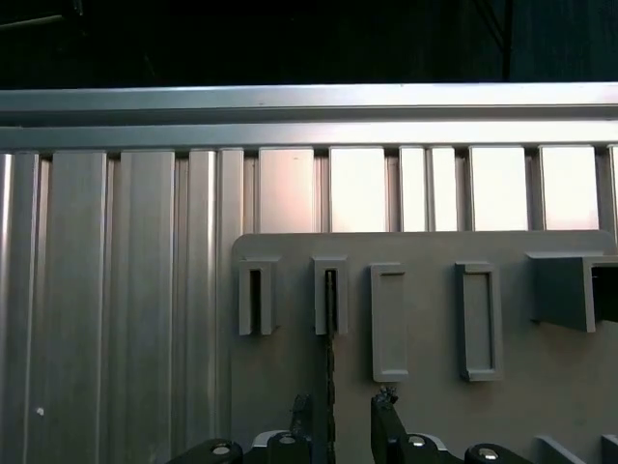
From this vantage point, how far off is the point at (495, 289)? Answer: 192 millimetres.
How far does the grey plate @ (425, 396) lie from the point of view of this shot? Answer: 201 millimetres.
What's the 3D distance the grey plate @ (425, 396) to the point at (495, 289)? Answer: 67 millimetres.
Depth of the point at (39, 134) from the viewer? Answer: 215 millimetres.
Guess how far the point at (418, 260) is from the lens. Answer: 204 millimetres.
